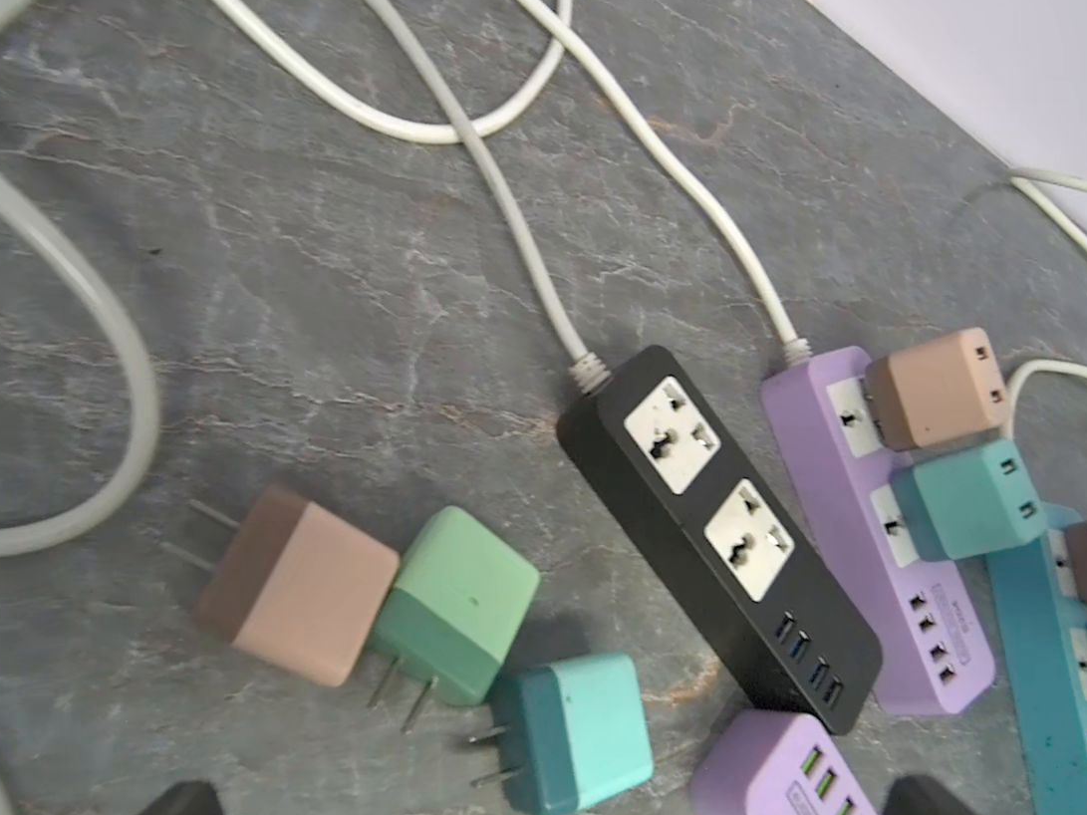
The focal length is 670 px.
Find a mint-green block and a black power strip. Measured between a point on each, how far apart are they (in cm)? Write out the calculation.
Mint-green block: at (450, 617), depth ≈ 20.7 cm
Black power strip: at (657, 455), depth ≈ 26.0 cm
Gap in the image plane ≈ 8.5 cm
Depth gap = 26.0 - 20.7 = 5.3 cm
Distance = √(gap in the image plane² + depth gap²) = √(8.5² + 5.3²) = 10.0 cm
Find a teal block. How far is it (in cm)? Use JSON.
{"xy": [968, 501], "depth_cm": 28.6}
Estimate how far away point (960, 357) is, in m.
0.281
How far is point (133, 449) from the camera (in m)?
0.183
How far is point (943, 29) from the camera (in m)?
0.488
